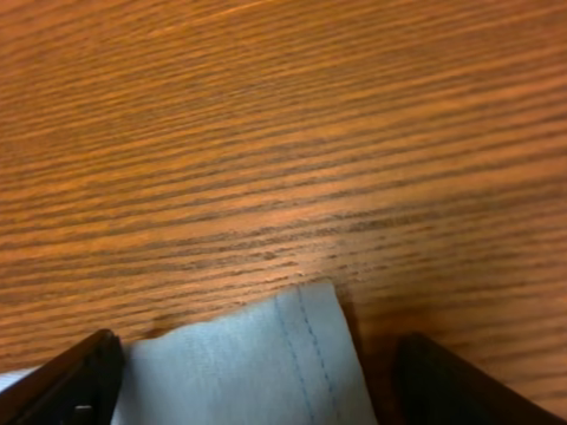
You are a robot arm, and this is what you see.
Which object lies further away from the lens, pixel (312, 339) or pixel (118, 51)?
Answer: pixel (118, 51)
How far off is pixel (333, 80) from whoever took this picture in cm? Number only.
Answer: 12.6
Give me the range from the camera to pixel (207, 295). Report lengths in cm. Number only.
Answer: 11.3
